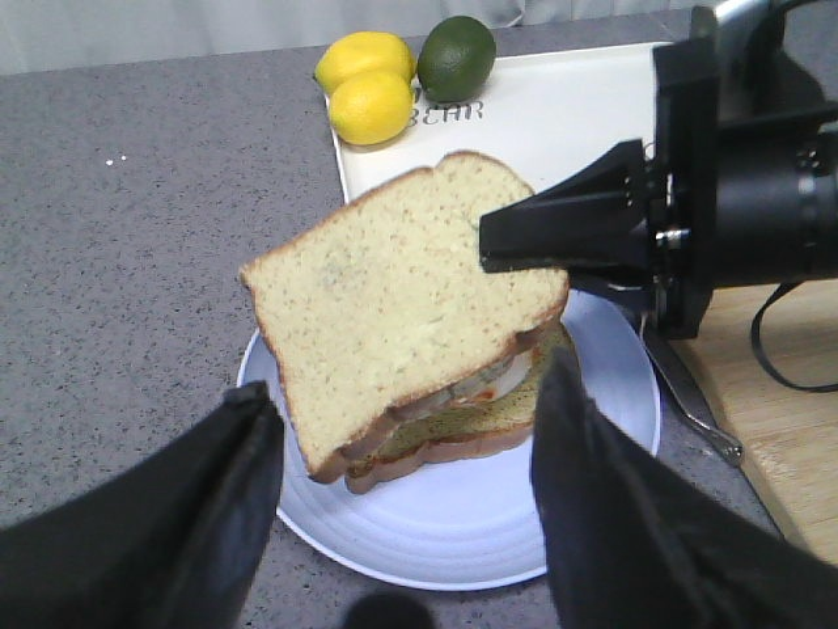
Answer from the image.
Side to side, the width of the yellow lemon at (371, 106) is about 68 millimetres.
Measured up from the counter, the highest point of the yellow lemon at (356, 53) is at 62 millimetres.
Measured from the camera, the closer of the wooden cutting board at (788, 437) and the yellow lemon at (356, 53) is the wooden cutting board.
